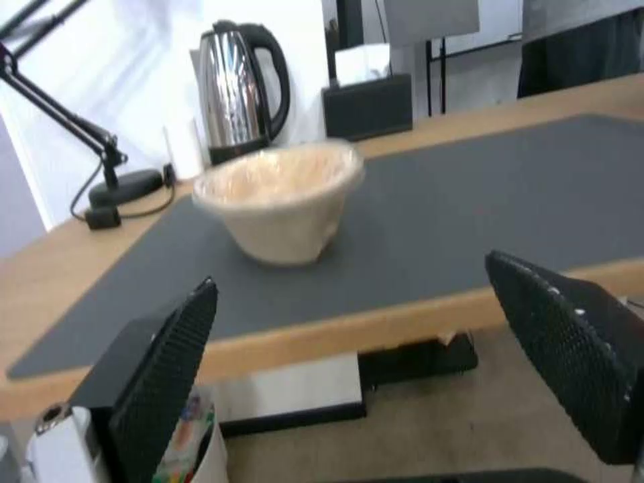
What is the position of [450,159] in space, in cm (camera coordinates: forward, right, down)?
(48.8, 19.2, -9.8)

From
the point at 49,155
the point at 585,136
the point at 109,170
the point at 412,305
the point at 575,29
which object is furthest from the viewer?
the point at 575,29

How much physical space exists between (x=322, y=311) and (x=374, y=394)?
1.092 m

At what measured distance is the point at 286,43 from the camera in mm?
791

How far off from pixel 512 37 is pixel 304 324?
2967mm

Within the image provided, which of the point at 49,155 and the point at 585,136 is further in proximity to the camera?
the point at 49,155

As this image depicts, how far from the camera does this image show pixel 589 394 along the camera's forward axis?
7.6cm

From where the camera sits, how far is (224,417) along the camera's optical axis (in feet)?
3.837

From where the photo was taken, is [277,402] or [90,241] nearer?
[90,241]

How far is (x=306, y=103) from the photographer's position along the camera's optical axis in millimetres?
833

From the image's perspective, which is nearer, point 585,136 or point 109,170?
point 585,136

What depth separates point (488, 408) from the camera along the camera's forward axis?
1.126 meters

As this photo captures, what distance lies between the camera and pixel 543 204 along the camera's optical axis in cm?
30.7

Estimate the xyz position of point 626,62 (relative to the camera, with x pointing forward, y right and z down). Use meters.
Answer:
(1.022, 0.956, -0.437)

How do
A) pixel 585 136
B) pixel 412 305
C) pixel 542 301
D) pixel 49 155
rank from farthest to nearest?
pixel 49 155
pixel 585 136
pixel 412 305
pixel 542 301

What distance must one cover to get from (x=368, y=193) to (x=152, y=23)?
27.15 inches

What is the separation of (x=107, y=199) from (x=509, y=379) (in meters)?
1.329

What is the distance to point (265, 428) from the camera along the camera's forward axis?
1.171 metres

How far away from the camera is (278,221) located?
0.263m

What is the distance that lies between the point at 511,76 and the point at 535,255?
3.109 m

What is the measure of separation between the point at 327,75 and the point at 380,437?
87.0 centimetres

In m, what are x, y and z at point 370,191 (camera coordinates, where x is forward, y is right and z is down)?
(0.430, 0.063, -0.054)

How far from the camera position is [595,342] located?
7.3 cm
